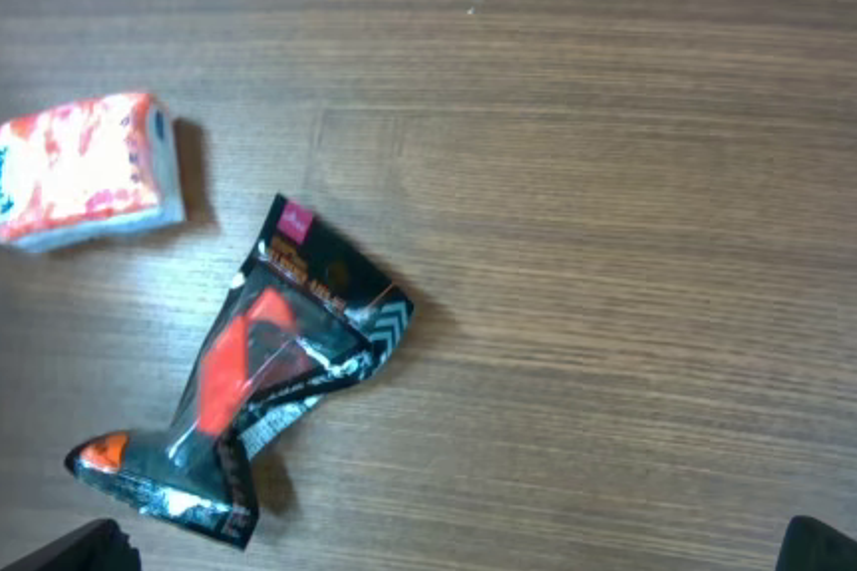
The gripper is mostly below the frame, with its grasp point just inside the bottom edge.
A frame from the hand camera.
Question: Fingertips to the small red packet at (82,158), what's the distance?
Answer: 23.9 centimetres.

